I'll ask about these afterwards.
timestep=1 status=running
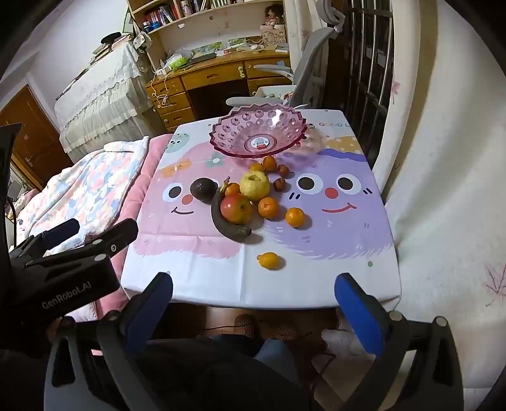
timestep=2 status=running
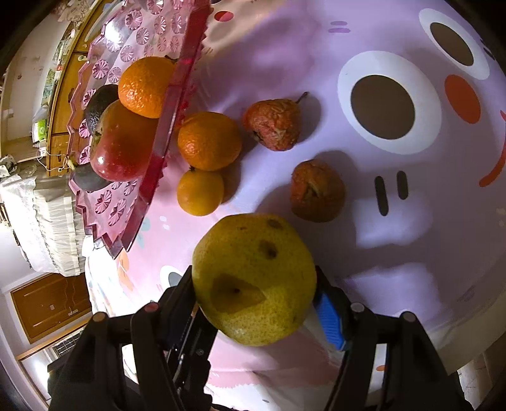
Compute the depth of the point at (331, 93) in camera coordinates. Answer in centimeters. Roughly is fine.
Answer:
Looks like 9cm.
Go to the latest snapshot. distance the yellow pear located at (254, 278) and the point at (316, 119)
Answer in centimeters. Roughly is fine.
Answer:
I get 9cm.
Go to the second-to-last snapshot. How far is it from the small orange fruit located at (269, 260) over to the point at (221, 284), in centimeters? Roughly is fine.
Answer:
approx 11cm
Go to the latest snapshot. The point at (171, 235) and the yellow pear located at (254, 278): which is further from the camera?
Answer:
The farther one is the point at (171, 235).
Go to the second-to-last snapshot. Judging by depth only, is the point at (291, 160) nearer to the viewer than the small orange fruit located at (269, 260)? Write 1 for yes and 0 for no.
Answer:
0
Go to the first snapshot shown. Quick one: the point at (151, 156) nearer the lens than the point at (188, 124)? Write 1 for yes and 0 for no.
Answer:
0
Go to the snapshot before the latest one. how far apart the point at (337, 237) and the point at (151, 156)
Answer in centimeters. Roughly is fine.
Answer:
Looks like 91cm.
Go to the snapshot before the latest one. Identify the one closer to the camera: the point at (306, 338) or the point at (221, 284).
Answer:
The point at (221, 284) is closest.
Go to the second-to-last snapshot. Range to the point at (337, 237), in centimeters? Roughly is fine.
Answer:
Maybe 38cm.
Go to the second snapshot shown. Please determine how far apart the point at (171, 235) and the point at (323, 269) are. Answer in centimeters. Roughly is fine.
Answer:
Straight line: 14cm.
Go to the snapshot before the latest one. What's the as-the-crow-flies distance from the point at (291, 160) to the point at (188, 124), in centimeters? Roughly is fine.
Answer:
That's roughly 49cm.
